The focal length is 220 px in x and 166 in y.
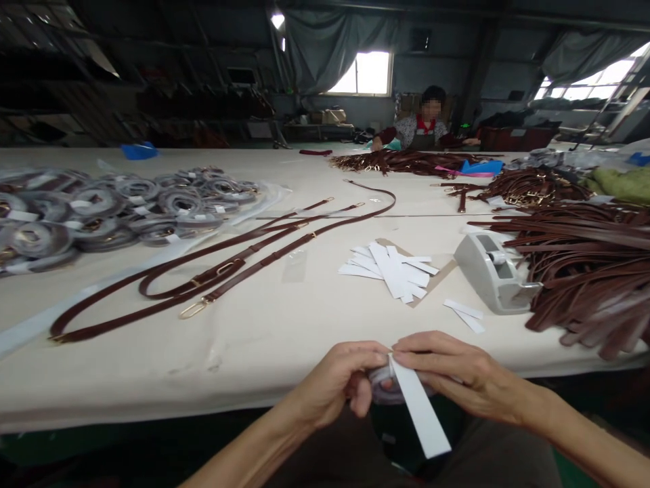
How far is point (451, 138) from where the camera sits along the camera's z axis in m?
1.60

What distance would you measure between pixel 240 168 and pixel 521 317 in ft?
4.43

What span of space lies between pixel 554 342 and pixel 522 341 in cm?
5.4

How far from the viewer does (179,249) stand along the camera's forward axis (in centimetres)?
64.2

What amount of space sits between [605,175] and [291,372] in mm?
1435

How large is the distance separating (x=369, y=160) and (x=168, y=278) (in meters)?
1.13

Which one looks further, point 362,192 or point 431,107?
point 431,107

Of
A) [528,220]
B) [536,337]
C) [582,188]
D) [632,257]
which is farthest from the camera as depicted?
[582,188]

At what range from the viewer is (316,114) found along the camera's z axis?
5010mm

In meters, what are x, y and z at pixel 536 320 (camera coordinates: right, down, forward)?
(0.364, 0.180, 0.307)

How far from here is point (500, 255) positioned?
37.1cm

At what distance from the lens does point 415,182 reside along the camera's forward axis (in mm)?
980

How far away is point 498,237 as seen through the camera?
528 mm

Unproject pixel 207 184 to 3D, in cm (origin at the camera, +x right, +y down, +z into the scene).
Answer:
(-41.5, -29.5, 92.9)

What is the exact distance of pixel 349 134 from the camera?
17.103 ft

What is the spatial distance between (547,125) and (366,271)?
4.89 m

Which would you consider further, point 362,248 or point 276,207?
point 276,207

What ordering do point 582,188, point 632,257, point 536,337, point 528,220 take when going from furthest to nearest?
1. point 582,188
2. point 528,220
3. point 632,257
4. point 536,337

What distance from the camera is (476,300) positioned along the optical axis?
1.259 feet

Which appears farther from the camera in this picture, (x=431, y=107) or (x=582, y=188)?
(x=431, y=107)

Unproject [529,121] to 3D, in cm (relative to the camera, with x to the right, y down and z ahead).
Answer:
(324.1, -263.2, 276.3)

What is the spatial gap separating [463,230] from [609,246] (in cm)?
32.9

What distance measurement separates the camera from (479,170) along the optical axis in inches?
39.44
